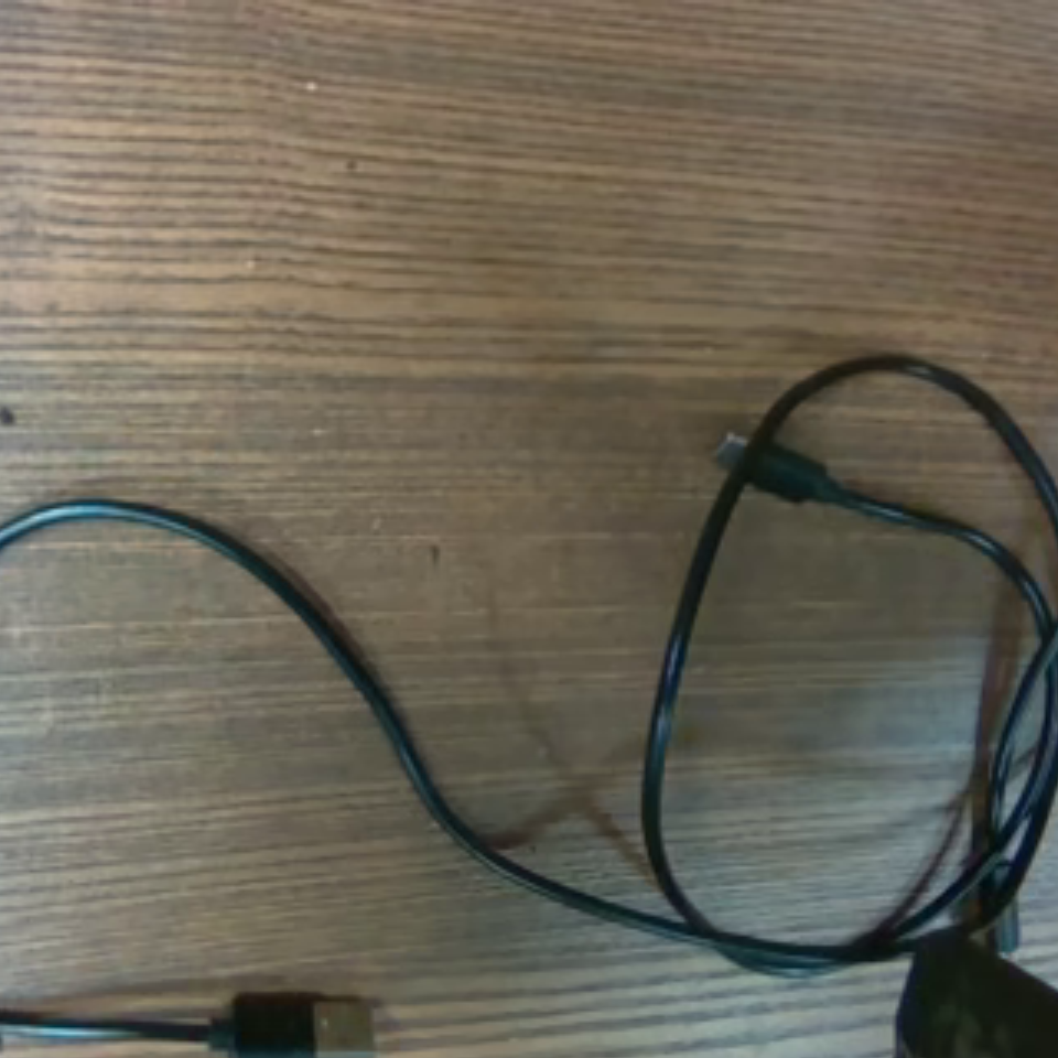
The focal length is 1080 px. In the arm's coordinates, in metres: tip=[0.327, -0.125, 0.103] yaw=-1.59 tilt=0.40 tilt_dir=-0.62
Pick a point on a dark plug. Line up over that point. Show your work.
Dark plug: pixel (295, 1033)
Going straight down, the gripper lands at: (309, 696)
Offset right in the image ≈ -0.004 m
Offset up in the image ≈ -0.065 m
Image right, in the arm's axes = (cos(yaw), sin(yaw)) = (cos(-1.59), sin(-1.59)) = (-0.019, -1.000)
Image up, in the arm's axes = (-sin(yaw), cos(yaw)) = (1.000, -0.019)
Move = offset right · image right + offset up · image up = -0.004 · (-0.019, -1.000) + (-0.065) · (1.000, -0.019) = (-0.065, 0.005) m
Goal = tip + move = (0.327, -0.125) + (-0.065, 0.005) = (0.262, -0.120) m
Distance to move = √((-0.065)² + 0.005²) = 0.065 m
Lined up to begin with (within 0.02 m)? 0.065 ≥ 0.02, so no
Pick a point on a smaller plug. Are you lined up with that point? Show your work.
Smaller plug: pixel (738, 454)
Going straight down, the gripper lands at: (309, 696)
Offset right in the image ≈ 0.088 m
Offset up in the image ≈ 0.048 m
Image right, in the arm's axes = (cos(yaw), sin(yaw)) = (cos(-1.59), sin(-1.59)) = (-0.019, -1.000)
Image up, in the arm's axes = (-sin(yaw), cos(yaw)) = (1.000, -0.019)
Move = offset right · image right + offset up · image up = 0.088 · (-0.019, -1.000) + 0.048 · (1.000, -0.019) = (0.046, -0.089) m
Goal = tip + move = (0.327, -0.125) + (0.046, -0.089) = (0.373, -0.214) m
Distance to move = √(0.046² + (-0.089)²) = 0.100 m
Lined up (within 0.02 m)? 0.100 ≥ 0.02, so no
